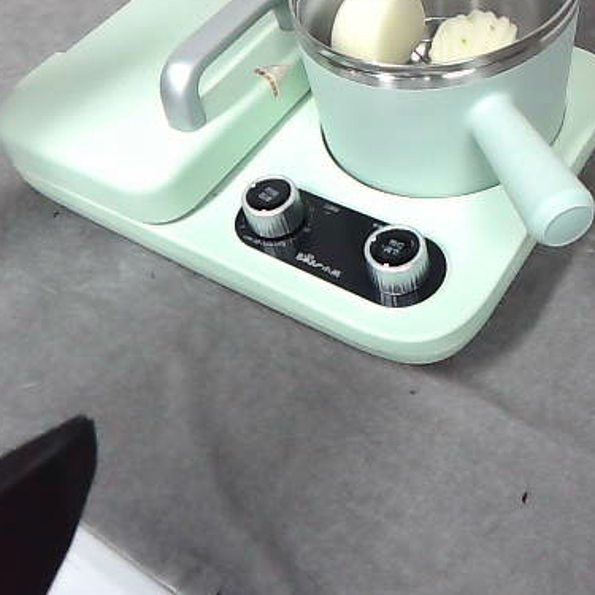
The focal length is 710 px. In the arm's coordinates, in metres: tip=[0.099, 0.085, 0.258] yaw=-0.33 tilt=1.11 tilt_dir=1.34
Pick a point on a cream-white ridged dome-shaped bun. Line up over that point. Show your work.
Cream-white ridged dome-shaped bun: pixel (475, 37)
Spot straight below the gripper: below the image
Gap right in the image ≈ 0.042 m
Gap up in the image ≈ 0.299 m
Image right, in the arm's axes = (cos(yaw), sin(yaw)) = (cos(-0.33), sin(-0.33)) = (0.946, -0.324)
Image up, in the arm's axes = (-sin(yaw), cos(yaw)) = (0.324, 0.946)
Move = gap right × image right + gap up × image up = 0.042 × (0.946, -0.324) + 0.299 × (0.324, 0.946) = (0.137, 0.269) m
Target = tip + move = (0.099, 0.085) + (0.137, 0.269) = (0.236, 0.354) m
Distance to move = √(0.137² + 0.269²) = 0.302 m
Lined up already (within 0.02 m)? 0.302 ≥ 0.02, so no
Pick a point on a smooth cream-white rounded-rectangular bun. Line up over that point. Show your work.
Smooth cream-white rounded-rectangular bun: pixel (378, 24)
Spot straight below the gripper: below the image
Gap right in the image ≈ -0.010 m
Gap up in the image ≈ 0.317 m
Image right, in the arm's axes = (cos(yaw), sin(yaw)) = (cos(-0.33), sin(-0.33)) = (0.946, -0.324)
Image up, in the arm's axes = (-sin(yaw), cos(yaw)) = (0.324, 0.946)
Move = gap right × image right + gap up × image up = -0.010 × (0.946, -0.324) + 0.317 × (0.324, 0.946) = (0.093, 0.303) m
Target = tip + move = (0.099, 0.085) + (0.093, 0.303) = (0.192, 0.388) m
Distance to move = √(0.093² + 0.303²) = 0.317 m
Lined up already (within 0.02 m)? 0.317 ≥ 0.02, so no
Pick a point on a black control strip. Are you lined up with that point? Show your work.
Black control strip: pixel (329, 262)
Spot straight below the gripper: below the image
Gap right in the image ≈ -0.052 m
Gap up in the image ≈ 0.205 m
Image right, in the arm's axes = (cos(yaw), sin(yaw)) = (cos(-0.33), sin(-0.33)) = (0.946, -0.324)
Image up, in the arm's axes = (-sin(yaw), cos(yaw)) = (0.324, 0.946)
Move = gap right × image right + gap up × image up = -0.052 × (0.946, -0.324) + 0.205 × (0.324, 0.946) = (0.017, 0.211) m
Target = tip + move = (0.099, 0.085) + (0.017, 0.211) = (0.116, 0.296) m
Distance to move = √(0.017² + 0.211²) = 0.212 m
Lined up (within 0.02 m)? 0.212 ≥ 0.02, so no
